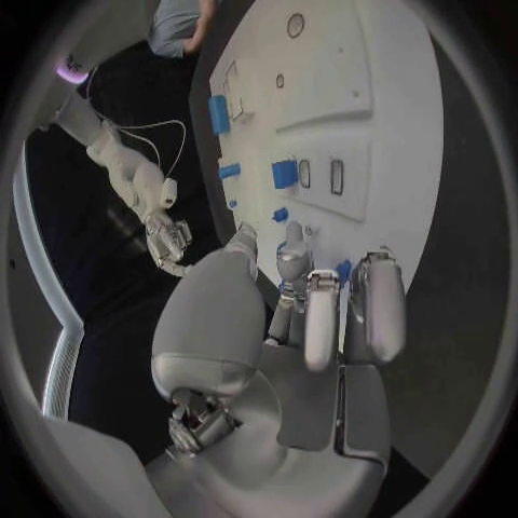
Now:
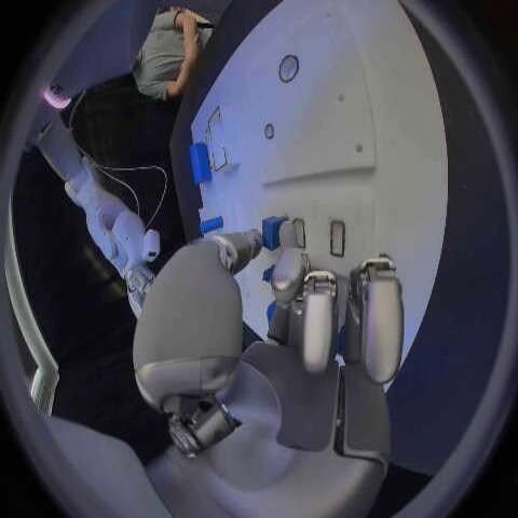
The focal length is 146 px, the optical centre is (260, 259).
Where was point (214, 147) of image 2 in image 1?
[231, 98]
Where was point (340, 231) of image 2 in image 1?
[339, 170]
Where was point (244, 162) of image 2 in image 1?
[258, 111]
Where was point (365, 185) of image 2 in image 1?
[363, 129]
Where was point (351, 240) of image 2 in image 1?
[349, 179]
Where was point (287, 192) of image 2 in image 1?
[295, 136]
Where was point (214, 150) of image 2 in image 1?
[231, 101]
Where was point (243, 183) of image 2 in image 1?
[257, 130]
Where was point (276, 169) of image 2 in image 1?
[286, 116]
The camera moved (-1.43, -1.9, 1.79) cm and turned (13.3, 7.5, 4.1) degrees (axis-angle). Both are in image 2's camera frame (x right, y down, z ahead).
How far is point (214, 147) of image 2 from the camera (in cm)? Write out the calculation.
Match in image 1: (231, 98)
Lens distortion: too large to triangulate
Depth ~ 18.0 cm
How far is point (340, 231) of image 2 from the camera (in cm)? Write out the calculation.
Match in image 1: (339, 170)
Lens distortion: too large to triangulate
Depth ~ 10.1 cm
